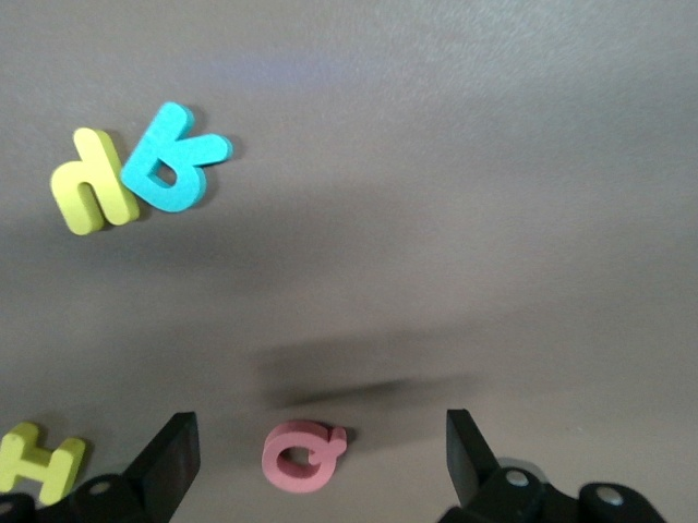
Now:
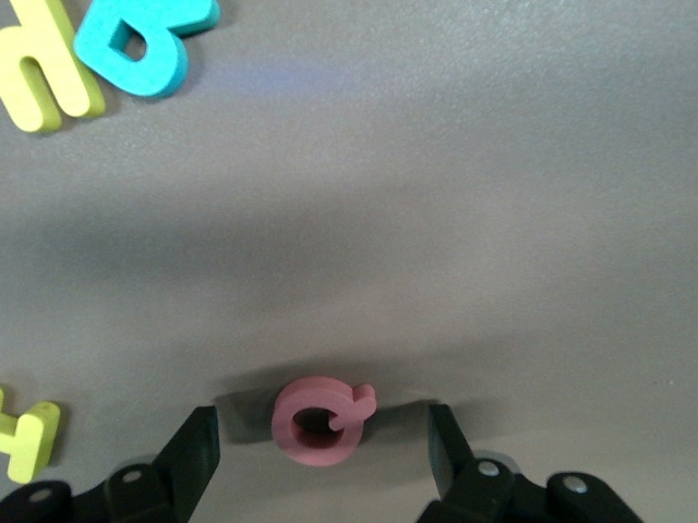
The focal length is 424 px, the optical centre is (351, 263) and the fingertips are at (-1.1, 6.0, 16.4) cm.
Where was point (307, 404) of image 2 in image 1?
[291, 444]
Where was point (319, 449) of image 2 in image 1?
[301, 478]
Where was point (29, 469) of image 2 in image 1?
[58, 494]
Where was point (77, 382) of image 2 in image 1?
[101, 422]
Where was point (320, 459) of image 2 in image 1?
[301, 487]
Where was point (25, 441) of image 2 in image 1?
[56, 471]
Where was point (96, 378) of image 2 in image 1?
[117, 417]
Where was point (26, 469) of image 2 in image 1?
[55, 494]
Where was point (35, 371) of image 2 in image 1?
[65, 412]
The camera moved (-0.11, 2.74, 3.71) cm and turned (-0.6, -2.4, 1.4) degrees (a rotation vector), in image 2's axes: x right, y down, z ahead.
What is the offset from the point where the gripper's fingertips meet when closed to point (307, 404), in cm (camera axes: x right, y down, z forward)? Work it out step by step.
In image 1: (291, 444)
Lens distortion: small
With the camera's turn undone = (291, 444) rotated by (0.6, 2.4, -1.4) degrees = (314, 439)
Disparity in y = 439 − 404 = 35 px
Pixels from centre = 439 − 263 = 176 px
Depth = (focal length × move down − pixels from centre × move ahead) ÷ disparity = (424 × 2.74 − 176 × 3.71) ÷ 35 = (1161.76 − 652.96) ÷ 35 = 508.8 ÷ 35 = 14.5 cm
Right of the camera = (x − centre x) × depth ÷ focal length = (307 − 351) × 14.5 ÷ 424 = -1.5 cm
Down from the camera = (y − centre y) × depth ÷ focal length = (404 − 263) × 14.5 ÷ 424 = 4.8 cm
From the fingertips = (right, down, depth) − fingertips = (-1.5, 4.8, 14.5) − (-1.1, 6.0, 16.4) = (-0.4, -1.2, -1.9) cm
Between the fingers? maybe
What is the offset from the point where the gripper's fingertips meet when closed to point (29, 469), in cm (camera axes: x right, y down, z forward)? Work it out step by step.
In image 1: (58, 494)
Lens distortion: small
With the camera's turn undone = (58, 494) rotated by (0.6, 2.4, -1.4) degrees = (90, 489)
Disparity in x = 90 − 29 = 61 px
Pixels from centre = 90 − 351 = -261 px
Depth = (focal length × move right − pixels from centre × move ahead) ÷ disparity = (424 × (-0.11) − (-261) × 3.71) ÷ 61 = (-46.64 − (-968.31)) ÷ 61 = 921.67 ÷ 61 = 15.1 cm
Right of the camera = (x − centre x) × depth ÷ focal length = (29 − 351) × 15.1 ÷ 424 = -11.5 cm
Down from the camera = (y − centre y) × depth ÷ focal length = (469 − 263) × 15.1 ÷ 424 = 7.3 cm
From the fingertips = (right, down, depth) − fingertips = (-11.5, 7.3, 15.1) − (-1.1, 6.0, 16.4) = (-10.4, 1.3, -1.3) cm
Between the fingers? no
